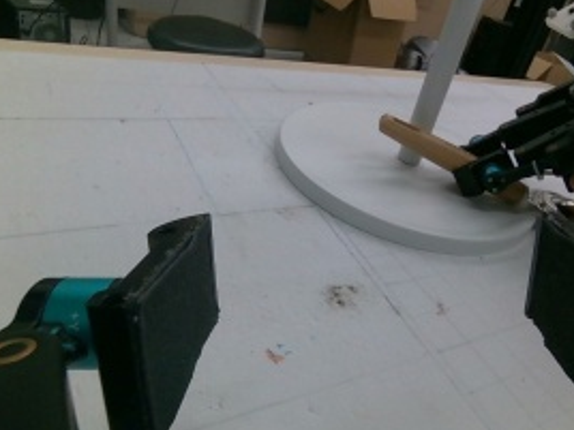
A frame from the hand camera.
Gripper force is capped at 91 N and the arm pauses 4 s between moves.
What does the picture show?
A white tabletop with a round white base and pole, a second gripper holding a wooden-handled tool, and black gripper jaws in the foreground.
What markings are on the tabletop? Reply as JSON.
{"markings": ["thin straight lines", "dark smudges", "small orange and blue spot"]}
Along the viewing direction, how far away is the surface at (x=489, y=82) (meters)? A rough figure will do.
Estimated at 0.67 meters.
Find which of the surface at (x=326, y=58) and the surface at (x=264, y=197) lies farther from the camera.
The surface at (x=326, y=58) is more distant.
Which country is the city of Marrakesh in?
Morocco
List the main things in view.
Gripper jaws, white table, round base with pole, wooden handle, robot gripper, stool, cardboard boxes
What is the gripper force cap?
91 N
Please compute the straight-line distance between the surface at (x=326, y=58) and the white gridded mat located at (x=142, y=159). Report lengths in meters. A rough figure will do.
Around 2.39 meters, point to point.
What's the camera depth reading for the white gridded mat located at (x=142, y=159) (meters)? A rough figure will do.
Somewhere near 0.31 meters.
